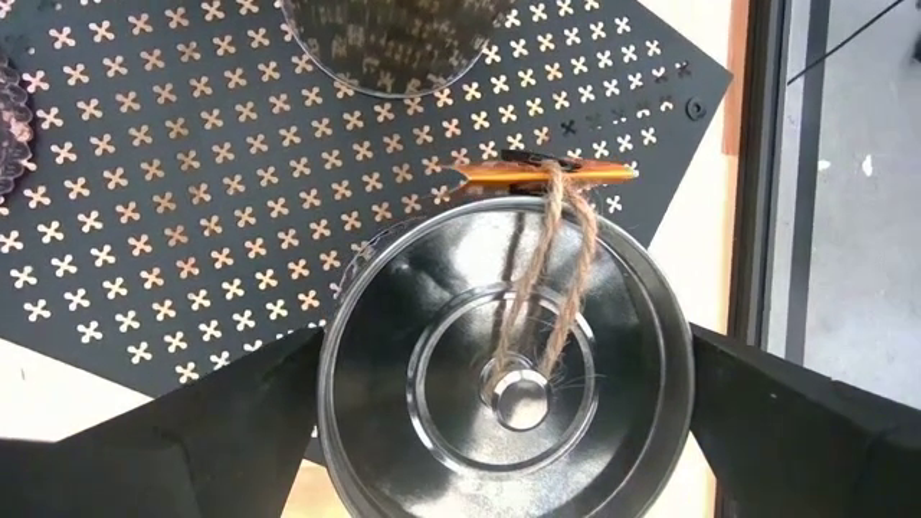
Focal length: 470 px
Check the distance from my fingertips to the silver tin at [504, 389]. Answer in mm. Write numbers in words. twenty-one millimetres
